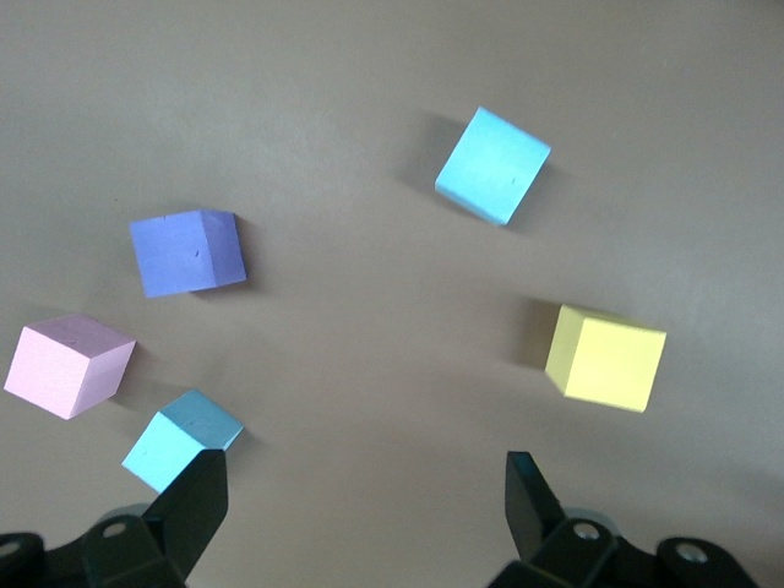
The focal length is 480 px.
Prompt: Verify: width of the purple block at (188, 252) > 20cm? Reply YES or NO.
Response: NO.

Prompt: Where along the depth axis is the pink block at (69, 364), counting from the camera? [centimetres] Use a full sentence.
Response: The pink block at (69, 364) sits 38.3cm from the camera.

